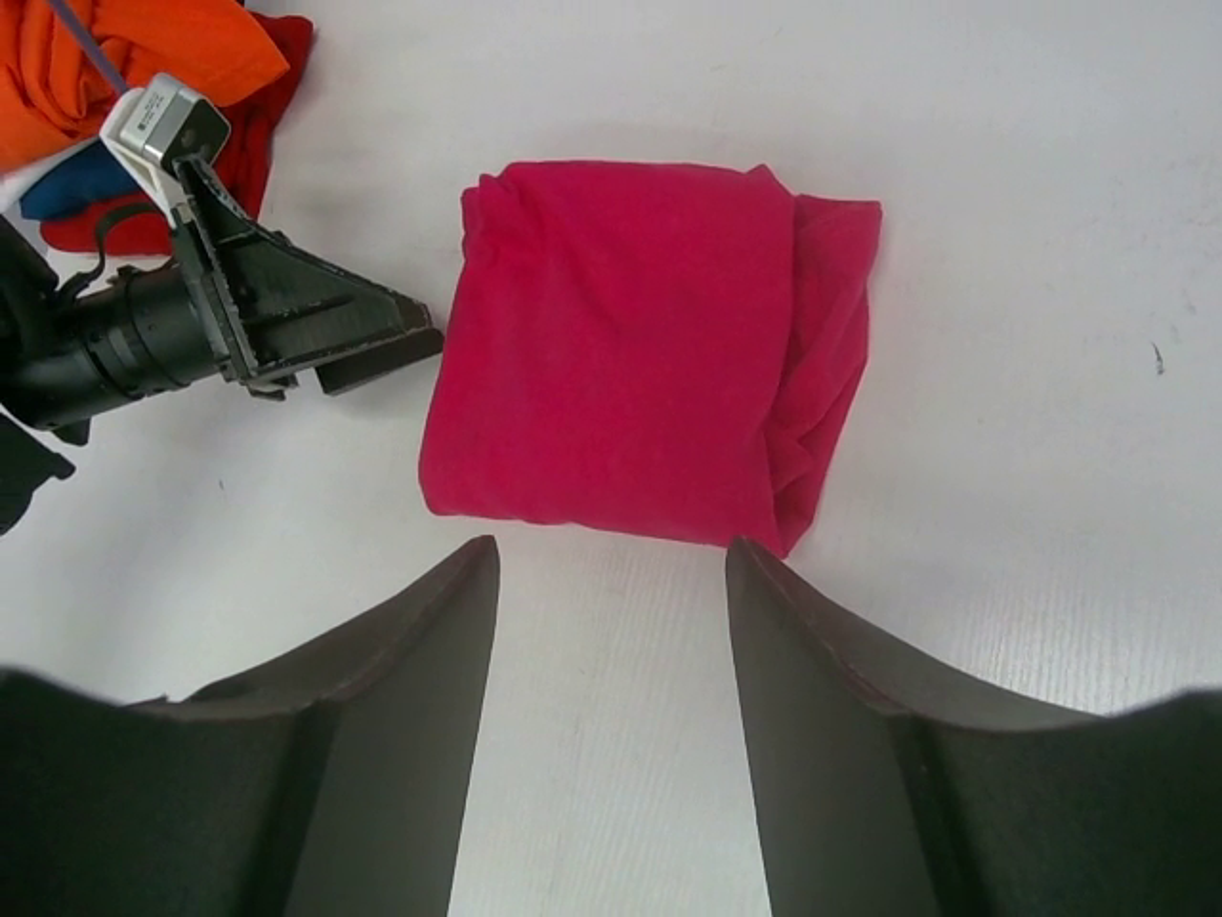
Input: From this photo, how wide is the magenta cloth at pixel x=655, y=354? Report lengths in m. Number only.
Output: 0.216
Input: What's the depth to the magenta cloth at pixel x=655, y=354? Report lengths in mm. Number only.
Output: 354
